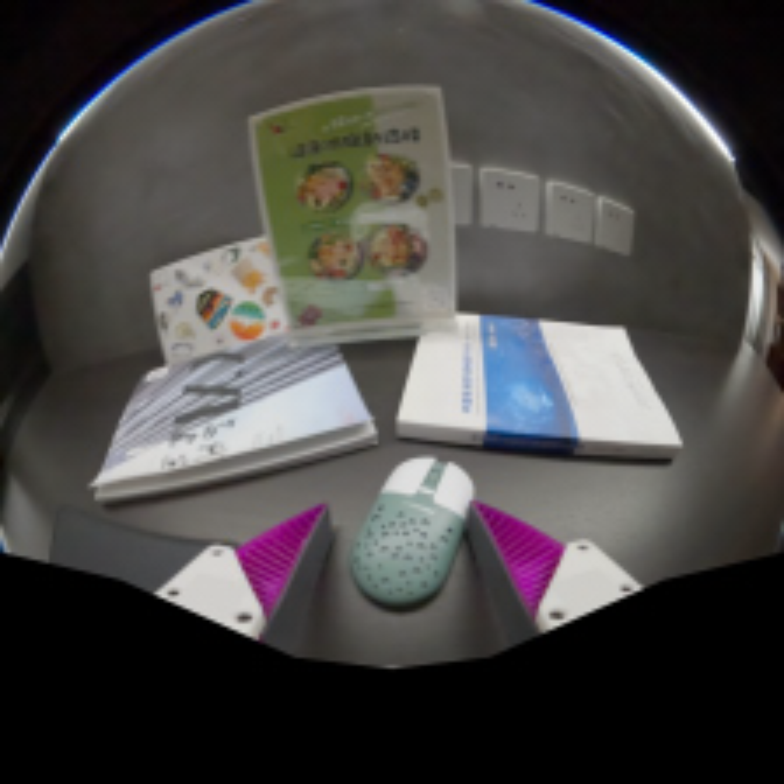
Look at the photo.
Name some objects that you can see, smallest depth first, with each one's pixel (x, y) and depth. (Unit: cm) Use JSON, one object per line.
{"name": "green and white computer mouse", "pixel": [407, 544], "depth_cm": 14.0}
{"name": "gray striped book", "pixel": [271, 404], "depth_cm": 28.4}
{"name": "white and blue book", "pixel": [484, 379], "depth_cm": 28.7}
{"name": "white wall socket", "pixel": [460, 173], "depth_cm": 31.7}
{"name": "white wall socket", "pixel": [509, 197], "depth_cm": 33.5}
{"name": "white wall socket", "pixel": [568, 208], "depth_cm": 33.5}
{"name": "white wall socket", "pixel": [614, 229], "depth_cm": 34.4}
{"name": "white sticker-patterned card", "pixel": [229, 295], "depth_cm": 37.1}

